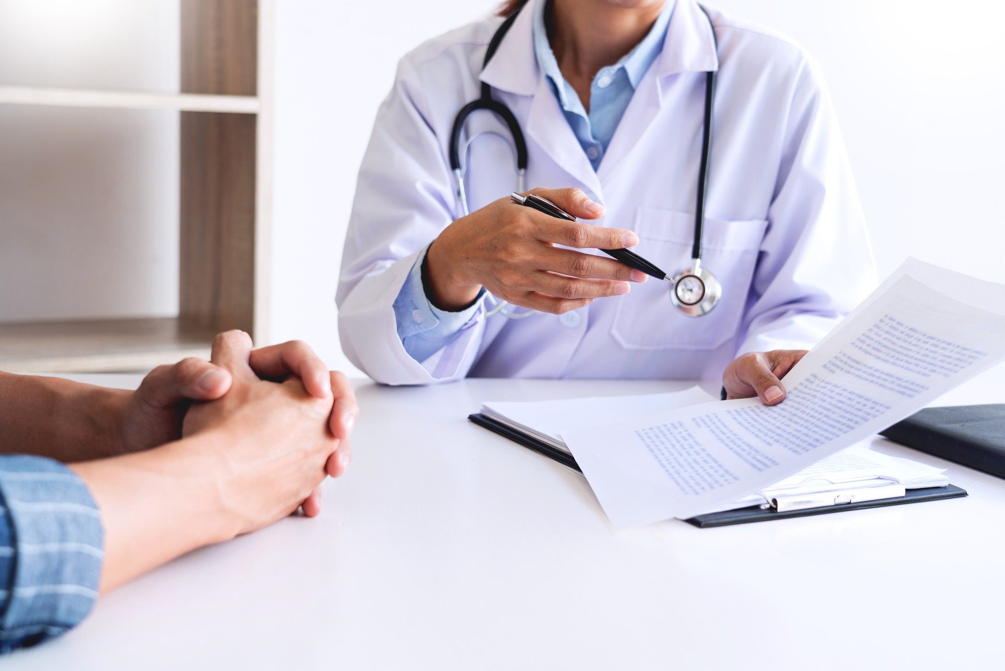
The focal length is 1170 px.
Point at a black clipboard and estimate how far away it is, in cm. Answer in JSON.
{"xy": [728, 513], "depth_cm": 72.7}
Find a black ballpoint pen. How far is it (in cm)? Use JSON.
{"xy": [616, 253], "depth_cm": 87.4}
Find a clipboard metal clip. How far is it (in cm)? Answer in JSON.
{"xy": [835, 497], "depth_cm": 75.3}
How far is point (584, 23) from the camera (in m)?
1.17
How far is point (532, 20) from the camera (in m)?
1.18
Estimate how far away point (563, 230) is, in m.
0.86
